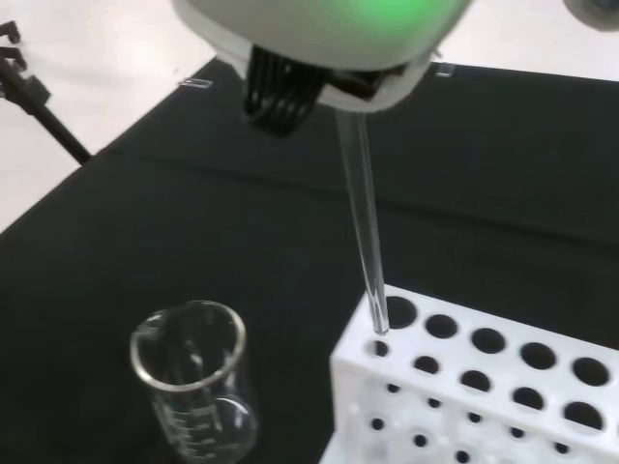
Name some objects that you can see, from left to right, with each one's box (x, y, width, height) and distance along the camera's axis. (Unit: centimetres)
1. clear glass beaker: [130, 301, 128, 163]; 40.3 cm
2. white test tube rack: [321, 286, 298, 178]; 34.4 cm

